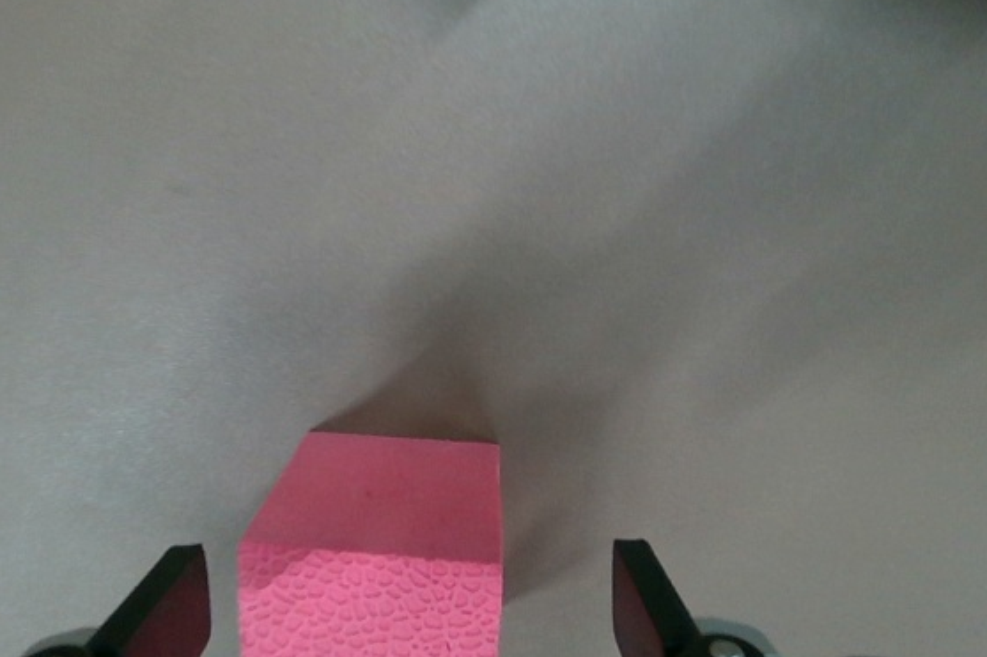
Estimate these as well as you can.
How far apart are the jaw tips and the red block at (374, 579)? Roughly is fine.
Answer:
2 centimeters
